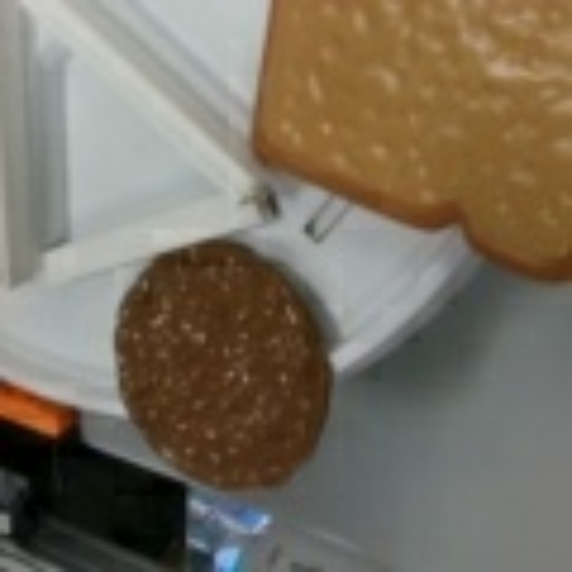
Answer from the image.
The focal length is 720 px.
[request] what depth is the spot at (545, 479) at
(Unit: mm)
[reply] ~280 mm
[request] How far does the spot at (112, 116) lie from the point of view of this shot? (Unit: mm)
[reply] ~197 mm
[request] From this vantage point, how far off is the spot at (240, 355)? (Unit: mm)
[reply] ~198 mm
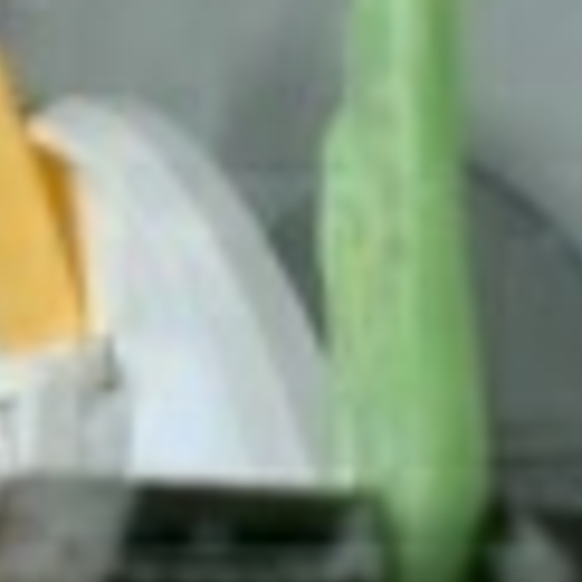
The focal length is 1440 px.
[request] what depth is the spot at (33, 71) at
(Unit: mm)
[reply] ~611 mm
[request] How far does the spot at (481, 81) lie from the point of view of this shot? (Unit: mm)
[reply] ~332 mm
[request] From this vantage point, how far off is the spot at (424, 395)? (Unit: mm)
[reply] ~69 mm
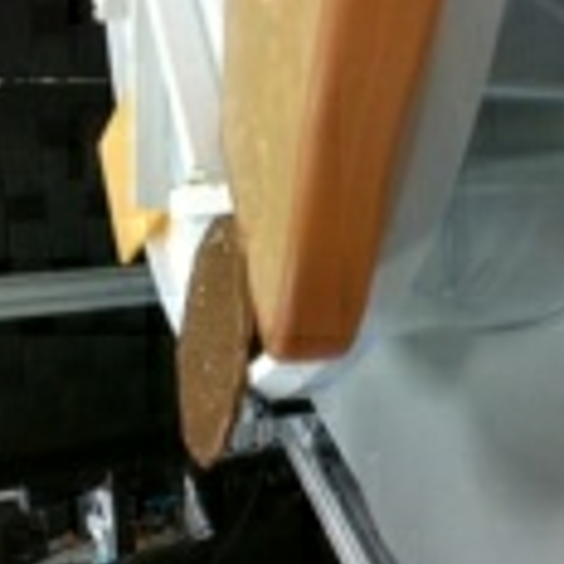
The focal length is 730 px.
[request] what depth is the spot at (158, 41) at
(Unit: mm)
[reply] ~195 mm
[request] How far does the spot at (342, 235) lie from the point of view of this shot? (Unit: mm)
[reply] ~100 mm
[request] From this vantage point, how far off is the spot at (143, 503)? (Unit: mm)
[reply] ~2357 mm
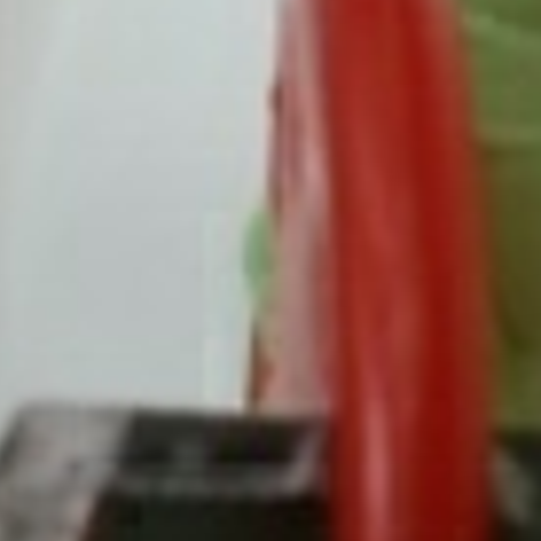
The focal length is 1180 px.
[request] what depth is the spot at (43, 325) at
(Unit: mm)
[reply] ~145 mm
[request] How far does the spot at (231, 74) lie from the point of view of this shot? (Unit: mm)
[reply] ~131 mm
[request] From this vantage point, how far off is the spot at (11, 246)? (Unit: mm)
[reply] ~145 mm
